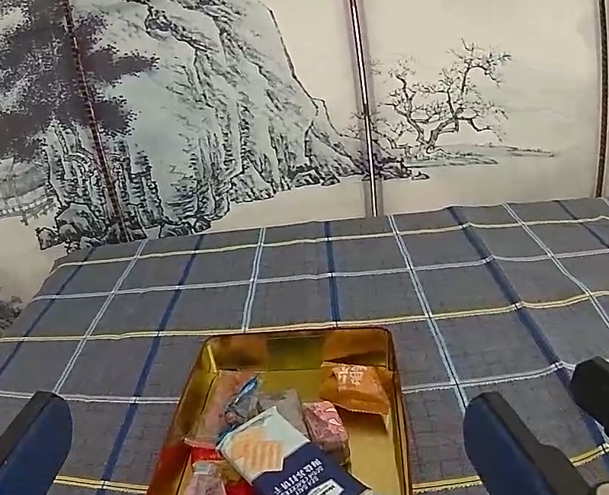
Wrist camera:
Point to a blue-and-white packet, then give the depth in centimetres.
[302, 475], 29.2 centimetres

